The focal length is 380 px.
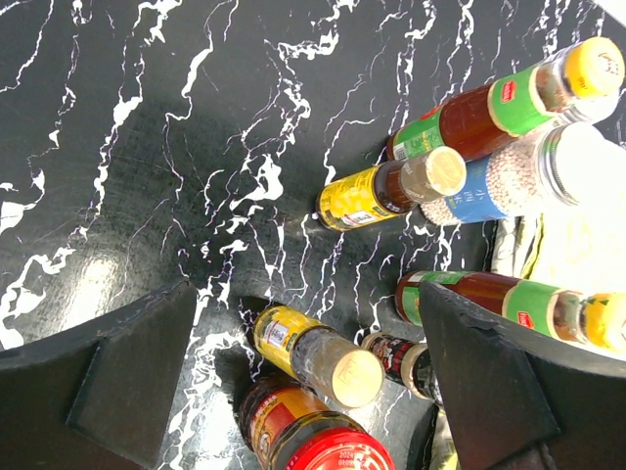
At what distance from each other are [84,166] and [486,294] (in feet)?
1.005

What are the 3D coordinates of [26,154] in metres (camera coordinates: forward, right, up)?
(0.269, -0.205, 0.060)

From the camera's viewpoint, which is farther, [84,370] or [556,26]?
[556,26]

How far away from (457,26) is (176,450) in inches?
19.56

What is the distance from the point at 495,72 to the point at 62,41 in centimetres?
42.9

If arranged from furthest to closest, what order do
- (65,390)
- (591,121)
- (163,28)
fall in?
1. (163,28)
2. (591,121)
3. (65,390)

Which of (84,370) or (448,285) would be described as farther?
(448,285)

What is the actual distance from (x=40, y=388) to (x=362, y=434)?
0.176 metres

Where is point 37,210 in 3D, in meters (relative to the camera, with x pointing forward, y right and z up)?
(0.269, -0.197, 0.020)

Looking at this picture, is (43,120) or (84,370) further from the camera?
(43,120)

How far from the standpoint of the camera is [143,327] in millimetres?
100

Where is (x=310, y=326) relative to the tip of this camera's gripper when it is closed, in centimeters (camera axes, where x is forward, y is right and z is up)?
(8.3, 0.0, -3.4)

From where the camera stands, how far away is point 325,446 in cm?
19.3

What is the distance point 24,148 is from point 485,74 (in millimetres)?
450

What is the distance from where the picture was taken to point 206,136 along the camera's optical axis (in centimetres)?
31.5

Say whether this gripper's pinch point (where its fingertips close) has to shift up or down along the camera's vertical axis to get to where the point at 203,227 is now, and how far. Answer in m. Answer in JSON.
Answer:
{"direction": "up", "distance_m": 0.028}

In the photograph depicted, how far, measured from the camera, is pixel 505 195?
0.292m

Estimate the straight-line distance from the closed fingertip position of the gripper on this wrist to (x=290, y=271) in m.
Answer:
0.185

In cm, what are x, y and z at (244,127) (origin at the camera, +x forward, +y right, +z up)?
(32.6, -6.0, 9.5)

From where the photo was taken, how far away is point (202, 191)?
0.311 m

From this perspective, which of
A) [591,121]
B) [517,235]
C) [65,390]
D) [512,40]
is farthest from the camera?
[512,40]

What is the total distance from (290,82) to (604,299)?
286 mm

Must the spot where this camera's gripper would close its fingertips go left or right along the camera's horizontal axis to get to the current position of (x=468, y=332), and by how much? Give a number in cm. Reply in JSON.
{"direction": "right", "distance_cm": 4.4}

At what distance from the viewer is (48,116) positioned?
0.275m

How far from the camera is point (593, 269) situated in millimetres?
421

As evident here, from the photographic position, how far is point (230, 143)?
0.321m

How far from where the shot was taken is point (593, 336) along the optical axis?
0.202 meters
